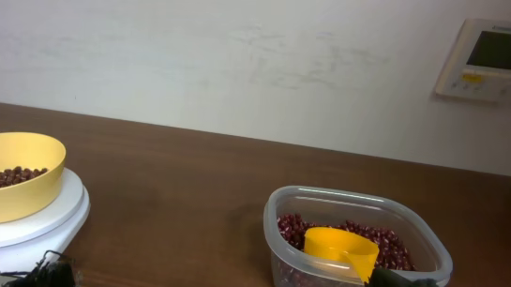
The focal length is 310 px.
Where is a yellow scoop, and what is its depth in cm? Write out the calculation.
Pixel: (350, 244)
Edges: (306, 231), (373, 264)
Size in the image = √((373 - 306)² + (264 - 231)²) = 75 px
True size ≈ 6.5 cm
Depth = focal length · true size / size in the image = 310 · 6.5 / 75 = 26.9 cm
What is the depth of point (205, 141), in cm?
58.2
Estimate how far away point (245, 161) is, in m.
0.531
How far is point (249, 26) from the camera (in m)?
0.526
